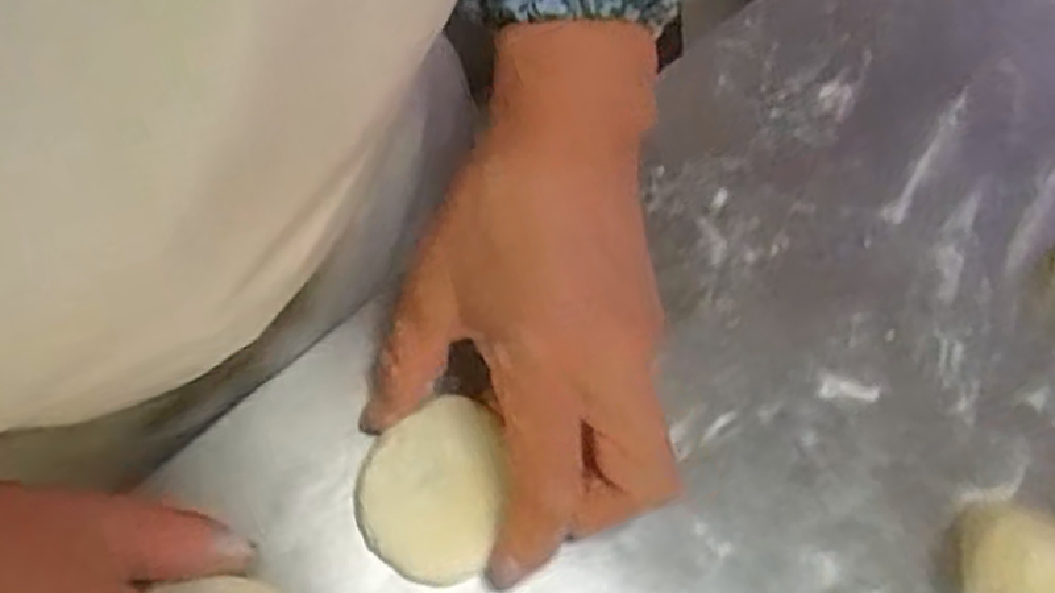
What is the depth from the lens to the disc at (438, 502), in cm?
37.7
